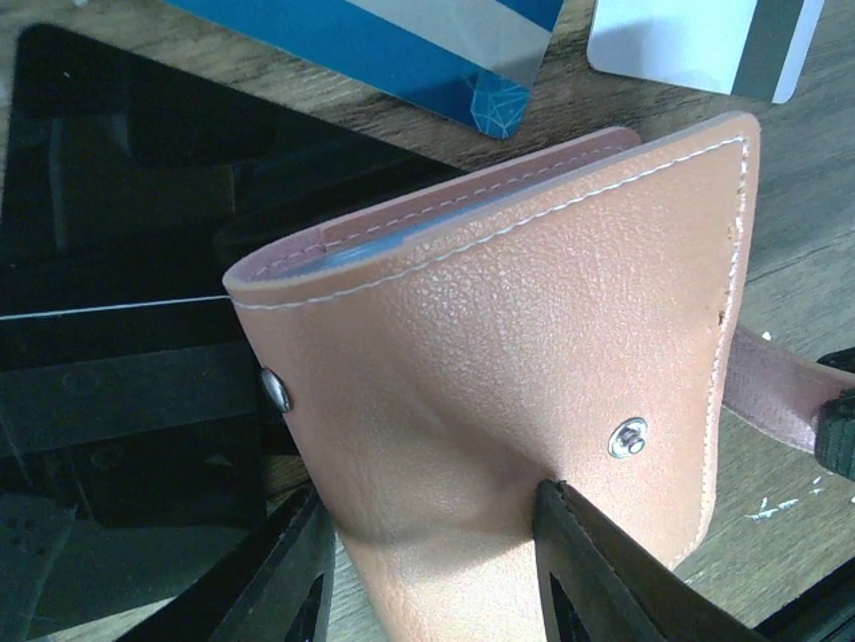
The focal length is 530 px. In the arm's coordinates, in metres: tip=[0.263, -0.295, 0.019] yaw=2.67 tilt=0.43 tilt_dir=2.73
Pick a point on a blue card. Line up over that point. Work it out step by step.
Blue card: at (458, 59)
Going straight down, the gripper lands at: (436, 516)
Error right in the picture ≈ 0.008 m
Error up in the picture ≈ 0.075 m
Picture right, in the arm's axes = (cos(yaw), sin(yaw)) = (cos(2.67), sin(2.67)) = (-0.891, 0.454)
Picture up, in the arm's axes = (-sin(yaw), cos(yaw)) = (-0.454, -0.891)
Move = error right × picture right + error up × picture up = 0.008 × (-0.891, 0.454) + 0.075 × (-0.454, -0.891) = (-0.041, -0.063) m
Goal = tip + move = (0.263, -0.295) + (-0.041, -0.063) = (0.222, -0.358) m
Length of the move = √((-0.041)² + (-0.063)²) = 0.075 m
Lined up before the move (within 0.02 m)? 0.075 ≥ 0.02, so no
